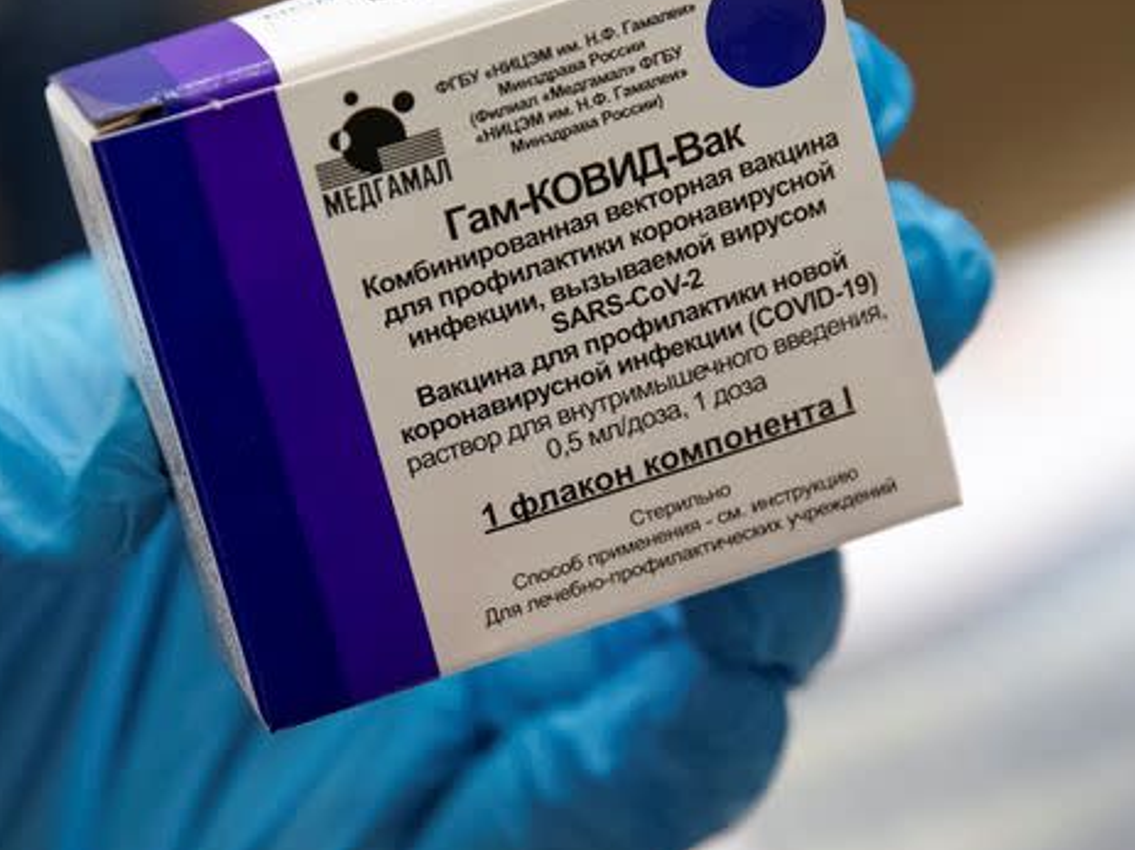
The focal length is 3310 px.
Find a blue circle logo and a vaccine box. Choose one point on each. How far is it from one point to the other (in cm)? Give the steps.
Blue circle logo: pixel (766, 25), depth ≈ 26.3 cm
Vaccine box: pixel (513, 290), depth ≈ 26.4 cm
Gap across the image ≈ 2.9 cm
Depth gap = 26.4 - 26.3 = 0.1 cm
Distance = √(gap across the image² + depth gap²) = √(2.9² + 0.1²) = 2.9 cm
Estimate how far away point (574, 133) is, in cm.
26.2
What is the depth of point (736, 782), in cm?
32.7
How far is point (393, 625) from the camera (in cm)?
26.9
